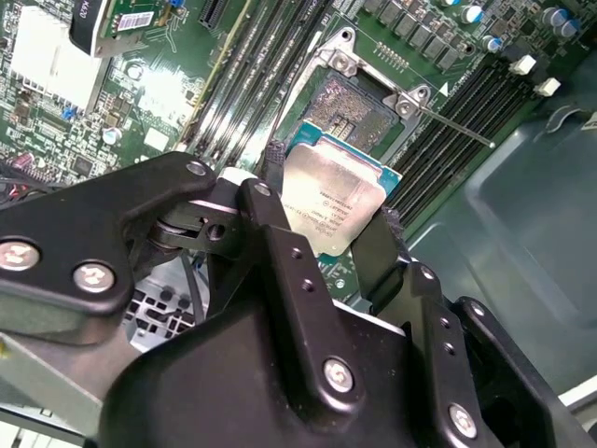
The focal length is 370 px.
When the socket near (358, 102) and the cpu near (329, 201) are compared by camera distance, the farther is the socket.
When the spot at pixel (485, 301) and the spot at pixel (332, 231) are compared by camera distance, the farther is the spot at pixel (485, 301).
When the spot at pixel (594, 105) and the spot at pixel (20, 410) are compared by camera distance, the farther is the spot at pixel (20, 410).
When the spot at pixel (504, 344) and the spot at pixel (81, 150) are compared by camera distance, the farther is the spot at pixel (81, 150).
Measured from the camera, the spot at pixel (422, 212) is 258 mm away.
